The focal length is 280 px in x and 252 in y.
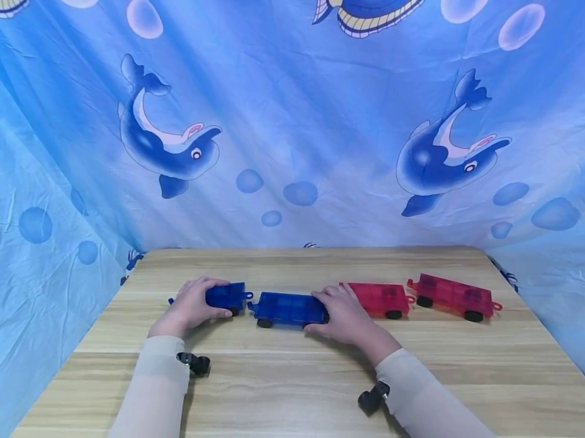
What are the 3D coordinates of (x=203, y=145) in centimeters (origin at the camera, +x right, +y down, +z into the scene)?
(-20.2, -18.6, 64.6)

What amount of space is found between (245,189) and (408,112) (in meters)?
0.41

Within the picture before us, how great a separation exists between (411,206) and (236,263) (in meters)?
0.50

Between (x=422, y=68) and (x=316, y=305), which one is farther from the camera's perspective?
(x=316, y=305)

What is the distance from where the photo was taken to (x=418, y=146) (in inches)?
22.49

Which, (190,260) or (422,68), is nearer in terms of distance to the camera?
(422,68)

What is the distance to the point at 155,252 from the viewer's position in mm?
880

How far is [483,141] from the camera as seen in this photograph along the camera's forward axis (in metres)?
0.57

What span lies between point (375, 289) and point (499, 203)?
1.222 ft

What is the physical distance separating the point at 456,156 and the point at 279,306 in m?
0.52

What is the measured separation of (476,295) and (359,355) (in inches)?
12.31

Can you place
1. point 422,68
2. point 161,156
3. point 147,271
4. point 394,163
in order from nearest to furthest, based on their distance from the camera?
1. point 422,68
2. point 394,163
3. point 161,156
4. point 147,271

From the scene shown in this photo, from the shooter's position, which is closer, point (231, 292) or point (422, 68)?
point (422, 68)

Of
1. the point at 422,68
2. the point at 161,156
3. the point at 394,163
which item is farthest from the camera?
the point at 161,156

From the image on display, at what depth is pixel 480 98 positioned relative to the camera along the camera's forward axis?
507 mm

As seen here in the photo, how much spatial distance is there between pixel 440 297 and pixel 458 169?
326 mm

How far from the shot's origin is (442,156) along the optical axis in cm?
58.9

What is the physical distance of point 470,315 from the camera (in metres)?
0.61

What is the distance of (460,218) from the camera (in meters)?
0.70

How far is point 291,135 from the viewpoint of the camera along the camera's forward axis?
0.60m

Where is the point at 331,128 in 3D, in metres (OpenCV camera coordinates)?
(0.078, -0.204, 0.571)

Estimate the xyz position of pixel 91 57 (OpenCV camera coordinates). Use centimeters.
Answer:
(-36.6, -32.8, 52.0)

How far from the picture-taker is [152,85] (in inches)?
22.03
